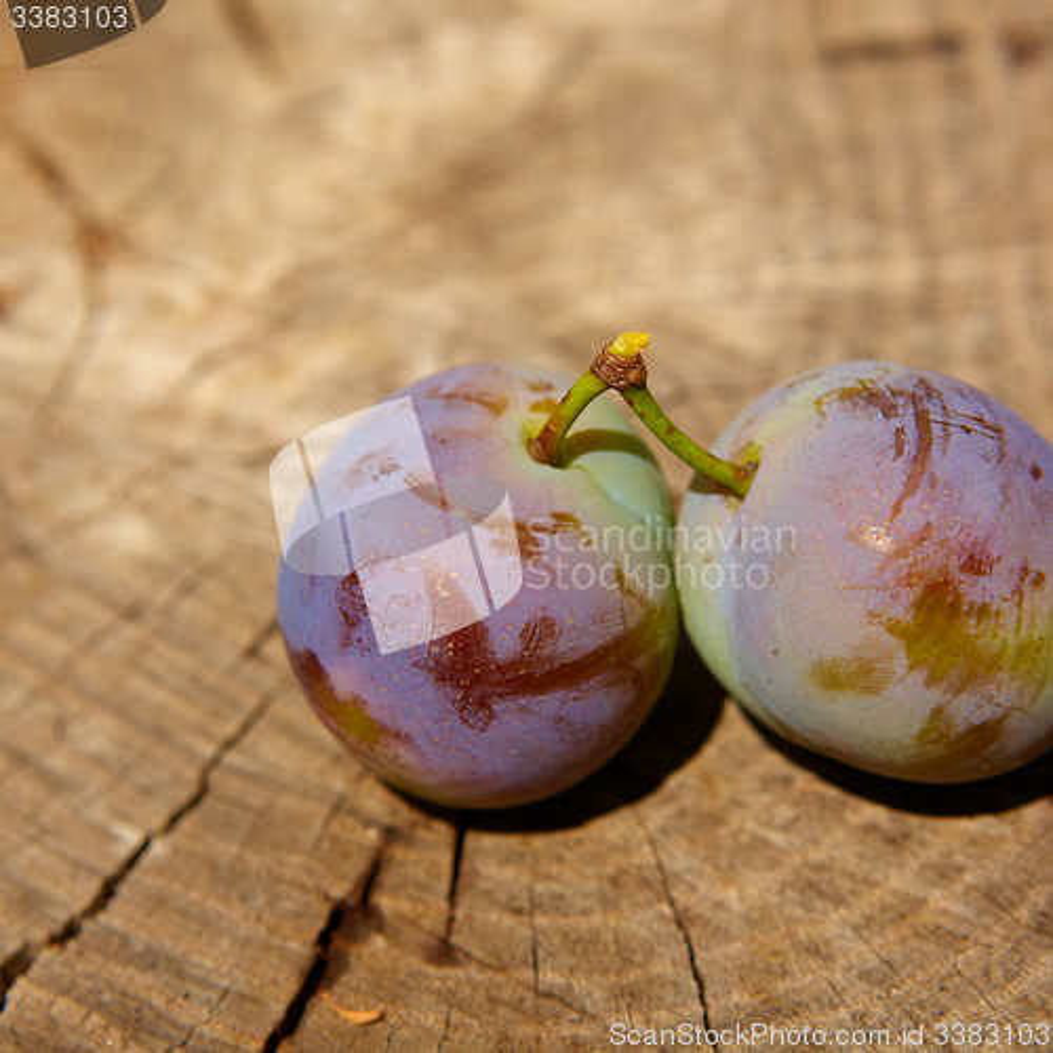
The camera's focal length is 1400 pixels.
How much jaw opening does the plum located at (504, 622) require? (in m) Answer: 0.038 m
